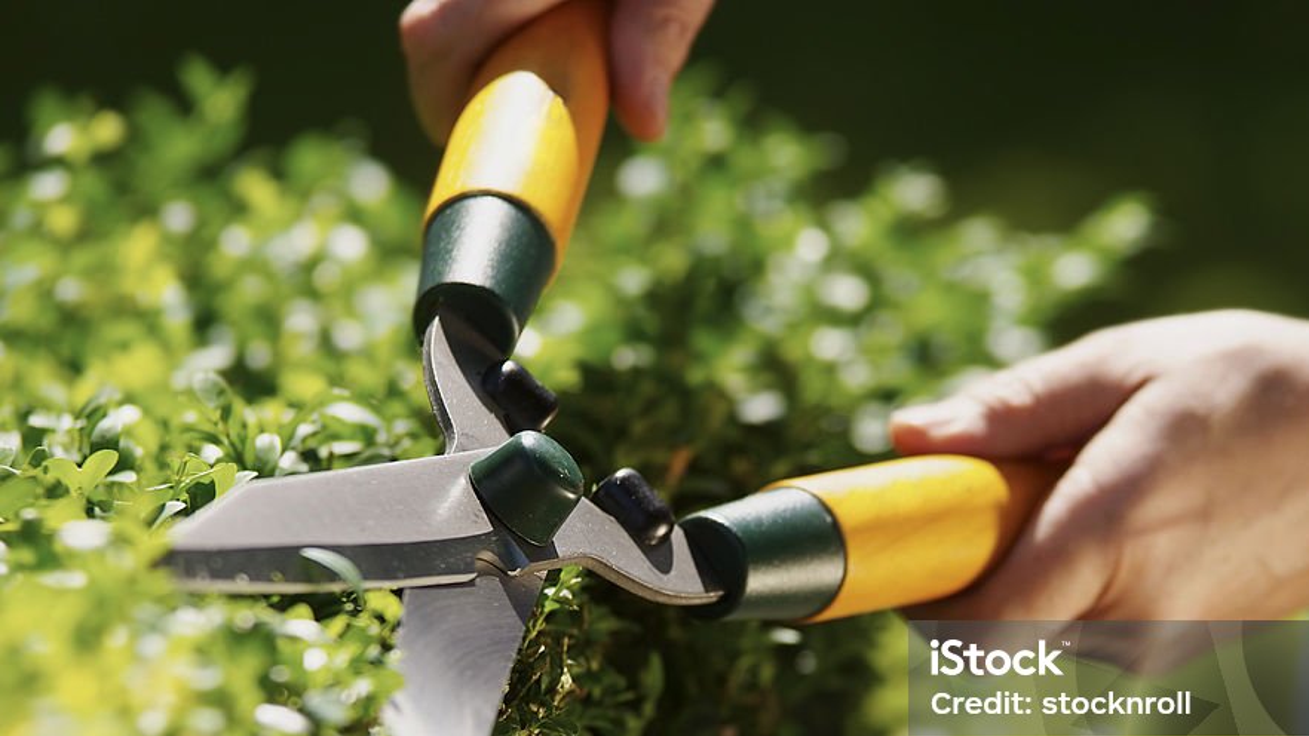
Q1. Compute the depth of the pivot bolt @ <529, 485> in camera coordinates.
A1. Approx. 74.7 cm.

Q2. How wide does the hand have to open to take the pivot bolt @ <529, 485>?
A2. Approx. 3.0 cm.

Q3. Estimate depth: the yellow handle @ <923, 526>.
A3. Approx. 84.9 cm.

